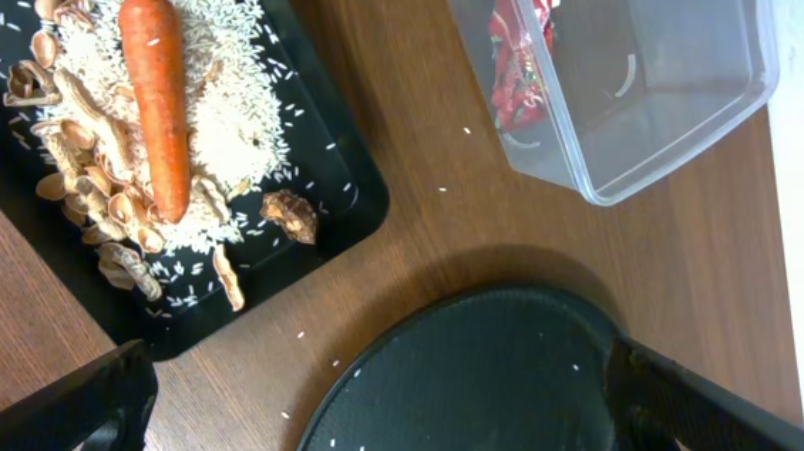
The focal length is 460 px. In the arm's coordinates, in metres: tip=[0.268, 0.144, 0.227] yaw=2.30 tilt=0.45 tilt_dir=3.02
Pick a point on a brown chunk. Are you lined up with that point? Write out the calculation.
Brown chunk: pixel (288, 211)
Spot straight below the gripper: (262, 194)
Error right in the picture ~ 0.015 m
Error up in the picture ~ -0.010 m
Picture right, in the arm's axes = (cos(yaw), sin(yaw)) = (cos(2.30), sin(2.30)) = (-0.666, 0.746)
Picture up, in the arm's axes = (-sin(yaw), cos(yaw)) = (-0.746, -0.666)
Move = error right * picture right + error up * picture up = 0.015 * (-0.666, 0.746) + (-0.010) * (-0.746, -0.666) = (-0.003, 0.018) m
Goal = tip + move = (0.268, 0.144) + (-0.003, 0.018) = (0.265, 0.162) m
Length of the move = sqrt((-0.003)**2 + 0.018**2) = 0.018 m
Lined up (within 0.02 m)? 0.018 < 0.02, so yes
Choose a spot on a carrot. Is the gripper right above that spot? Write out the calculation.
Carrot: pixel (148, 19)
Spot straight below the gripper: (262, 194)
Error right in the picture ~ -0.060 m
Error up in the picture ~ 0.103 m
Picture right, in the arm's axes = (cos(yaw), sin(yaw)) = (cos(2.30), sin(2.30)) = (-0.666, 0.746)
Picture up, in the arm's axes = (-sin(yaw), cos(yaw)) = (-0.746, -0.666)
Move = error right * picture right + error up * picture up = -0.060 * (-0.666, 0.746) + 0.103 * (-0.746, -0.666) = (-0.037, -0.113) m
Goal = tip + move = (0.268, 0.144) + (-0.037, -0.113) = (0.231, 0.031) m
Length of the move = sqrt((-0.037)**2 + (-0.113)**2) = 0.119 m
Lined up (within 0.02 m)? 0.119 >= 0.02, so no
